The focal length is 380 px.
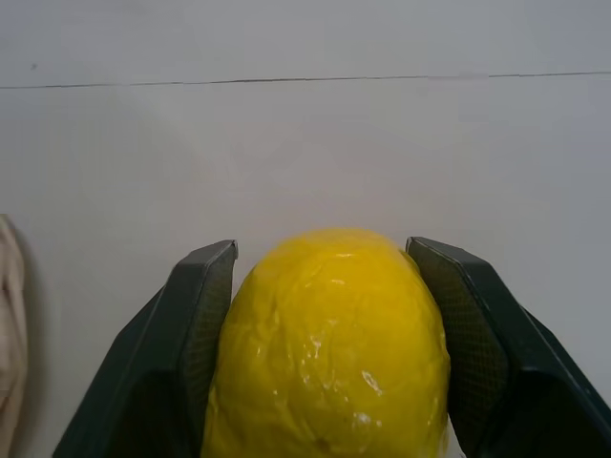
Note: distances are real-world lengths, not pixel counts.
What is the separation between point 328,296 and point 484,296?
0.027 meters

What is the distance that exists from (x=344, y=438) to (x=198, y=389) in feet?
0.080

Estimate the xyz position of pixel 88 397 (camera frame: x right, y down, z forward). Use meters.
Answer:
(-0.031, 0.025, 0.055)

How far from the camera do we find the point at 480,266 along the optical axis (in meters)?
0.071

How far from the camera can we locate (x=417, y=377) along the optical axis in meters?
0.062

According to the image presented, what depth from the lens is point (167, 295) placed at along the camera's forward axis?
0.215ft

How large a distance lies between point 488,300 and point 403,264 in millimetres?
18

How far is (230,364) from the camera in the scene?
6.5 centimetres

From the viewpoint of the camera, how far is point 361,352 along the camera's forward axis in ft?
0.202

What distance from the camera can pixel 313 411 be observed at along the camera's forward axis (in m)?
0.057

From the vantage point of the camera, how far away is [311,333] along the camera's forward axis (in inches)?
2.45

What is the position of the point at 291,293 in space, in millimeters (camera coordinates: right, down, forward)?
(-1, 12, 67)

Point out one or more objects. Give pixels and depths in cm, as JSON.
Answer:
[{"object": "lemon", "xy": [325, 363], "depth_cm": 6.0}]

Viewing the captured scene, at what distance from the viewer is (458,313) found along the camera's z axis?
69mm
